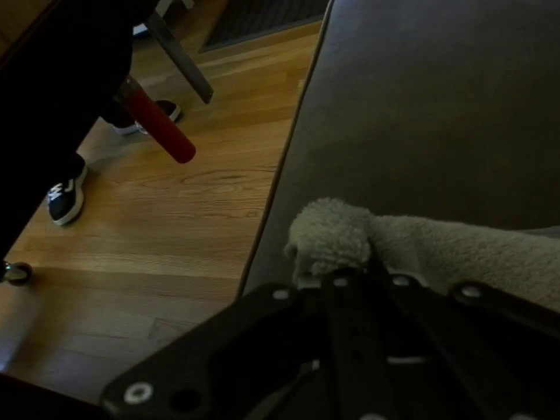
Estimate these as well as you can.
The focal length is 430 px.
> Which is closer to where the photo was taken from, pixel <258, 71> or pixel <531, 60>?
Pixel <531, 60>.
> Distance between pixel <391, 289> and pixel <258, 71> please
About 1503 mm.
> Determine whether pixel <156, 249> or pixel <150, 185> is closer to the camera.
Pixel <156, 249>.
> Which of pixel <391, 289> and pixel <325, 165> is at the greater distance from the camera?
Pixel <325, 165>.
> What's the spatial distance between pixel <531, 60> and pixel <547, 124>?
About 78 mm.
